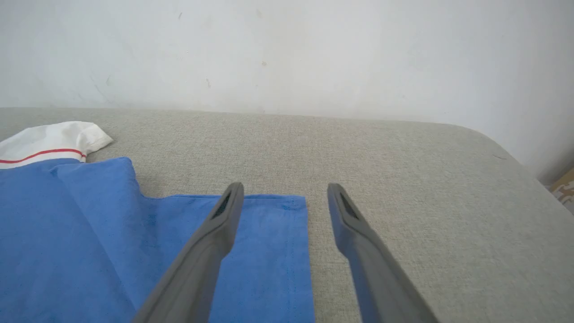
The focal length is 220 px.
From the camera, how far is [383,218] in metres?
0.223

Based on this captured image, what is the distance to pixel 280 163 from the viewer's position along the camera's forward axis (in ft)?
0.904

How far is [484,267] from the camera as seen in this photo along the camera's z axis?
192mm

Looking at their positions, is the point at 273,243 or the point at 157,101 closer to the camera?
the point at 273,243

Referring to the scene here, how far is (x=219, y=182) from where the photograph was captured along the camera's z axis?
0.799ft

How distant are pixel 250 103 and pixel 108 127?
28.0cm

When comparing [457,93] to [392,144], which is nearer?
[392,144]

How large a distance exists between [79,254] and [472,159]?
1.580ft

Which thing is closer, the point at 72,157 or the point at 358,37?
the point at 72,157

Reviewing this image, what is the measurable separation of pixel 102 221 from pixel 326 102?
0.457 metres

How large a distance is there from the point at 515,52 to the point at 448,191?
40.7 centimetres

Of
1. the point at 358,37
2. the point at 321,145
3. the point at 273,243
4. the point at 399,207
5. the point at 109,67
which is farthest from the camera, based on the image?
the point at 109,67

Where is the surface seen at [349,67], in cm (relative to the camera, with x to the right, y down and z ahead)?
(13.2, -19.3, 45.9)

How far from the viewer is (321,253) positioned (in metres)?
0.191

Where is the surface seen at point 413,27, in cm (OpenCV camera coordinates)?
(23.9, -24.8, 40.4)

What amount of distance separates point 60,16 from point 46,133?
1.005 feet

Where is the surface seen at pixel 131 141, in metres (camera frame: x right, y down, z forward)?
(-0.210, -0.025, 0.298)

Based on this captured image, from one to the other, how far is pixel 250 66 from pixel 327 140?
0.253 m

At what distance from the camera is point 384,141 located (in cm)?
33.9

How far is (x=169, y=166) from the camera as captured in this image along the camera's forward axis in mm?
260

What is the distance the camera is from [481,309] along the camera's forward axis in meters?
0.167

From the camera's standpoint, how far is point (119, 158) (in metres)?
0.213

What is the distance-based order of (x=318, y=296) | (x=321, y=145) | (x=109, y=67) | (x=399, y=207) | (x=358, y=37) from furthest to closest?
(x=109, y=67), (x=358, y=37), (x=321, y=145), (x=399, y=207), (x=318, y=296)
